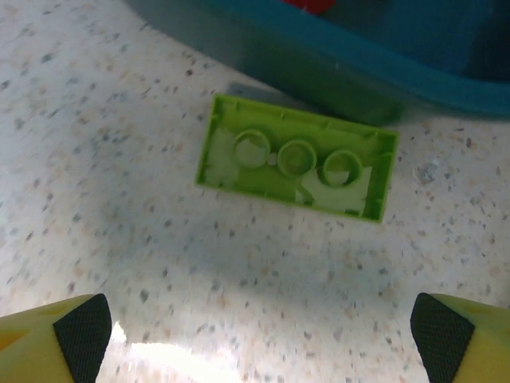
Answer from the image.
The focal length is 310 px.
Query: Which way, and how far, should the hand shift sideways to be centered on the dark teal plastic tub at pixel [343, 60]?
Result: 0.013 m right
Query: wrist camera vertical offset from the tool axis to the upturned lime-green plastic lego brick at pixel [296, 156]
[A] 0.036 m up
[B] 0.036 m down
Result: [A]
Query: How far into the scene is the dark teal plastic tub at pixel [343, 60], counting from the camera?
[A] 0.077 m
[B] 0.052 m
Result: [B]
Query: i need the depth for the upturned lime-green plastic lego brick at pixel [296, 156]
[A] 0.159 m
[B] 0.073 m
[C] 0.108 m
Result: [C]
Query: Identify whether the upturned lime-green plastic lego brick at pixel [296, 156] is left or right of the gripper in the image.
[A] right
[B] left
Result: [A]
